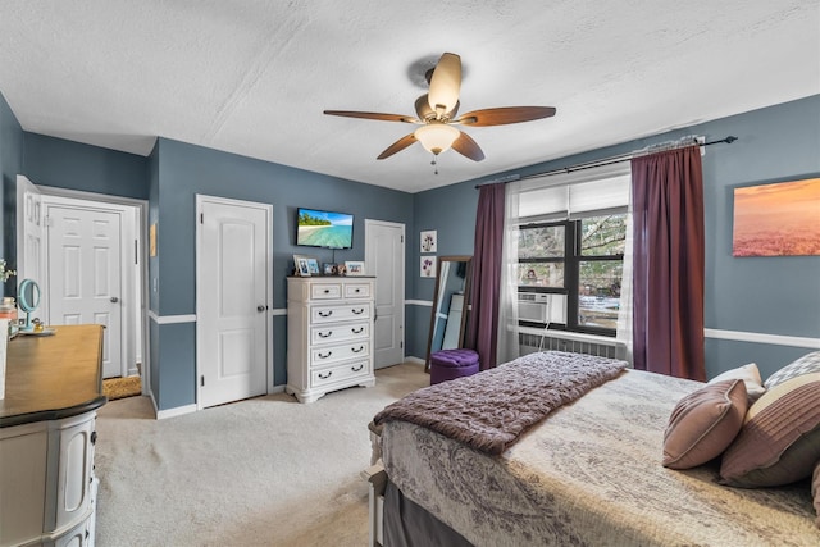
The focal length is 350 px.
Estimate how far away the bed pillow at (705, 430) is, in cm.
106.3
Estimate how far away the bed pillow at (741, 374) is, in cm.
142.0
